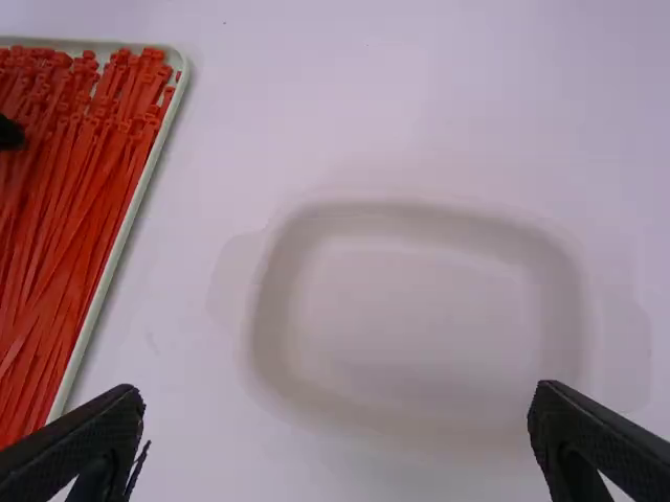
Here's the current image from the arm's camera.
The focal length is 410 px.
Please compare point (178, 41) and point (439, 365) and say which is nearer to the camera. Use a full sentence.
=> Measured from the camera, the closer of point (178, 41) and point (439, 365) is point (439, 365).
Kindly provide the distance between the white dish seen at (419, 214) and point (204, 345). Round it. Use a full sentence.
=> Going straight from the white dish seen at (419, 214) to point (204, 345) covers 17 centimeters.
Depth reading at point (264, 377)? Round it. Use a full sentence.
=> In camera coordinates, point (264, 377) has a depth of 26 centimeters.
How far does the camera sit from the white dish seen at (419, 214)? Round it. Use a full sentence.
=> The white dish seen at (419, 214) lies at roughly 26 centimeters from the camera.
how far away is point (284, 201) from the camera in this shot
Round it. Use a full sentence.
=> The distance between the camera and point (284, 201) comes out to 30 centimeters.
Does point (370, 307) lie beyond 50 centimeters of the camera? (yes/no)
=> No
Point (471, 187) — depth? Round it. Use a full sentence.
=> From the viewpoint of this photo, point (471, 187) is 28 centimeters away.
